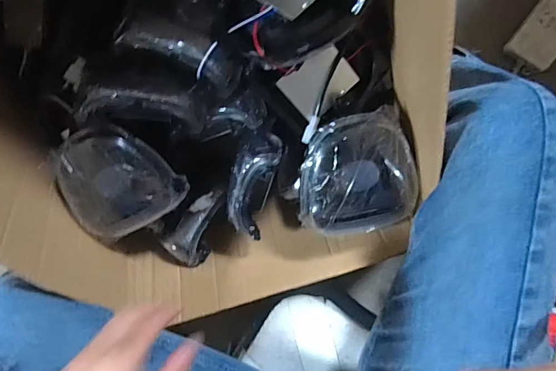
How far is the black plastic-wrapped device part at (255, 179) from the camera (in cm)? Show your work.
Edge pixels: (265, 131), (238, 231)
True size: about 11.9 cm
Apparent size = sqrt((265 - 238)^2 + (231 - 131)^2) = 104 px
Focal length: about 420 px
Distance from the camera = focal length * true size / apparent size = 420 * 11.9 / 104 = 48.1 cm
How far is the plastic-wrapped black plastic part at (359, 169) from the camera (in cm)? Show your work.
Edge pixels: (359, 113), (359, 232)
True size: about 12.6 cm
Apparent size = 232 - 113 = 119 px
Distance from the camera = focal length * true size / apparent size = 420 * 12.6 / 119 = 44.5 cm
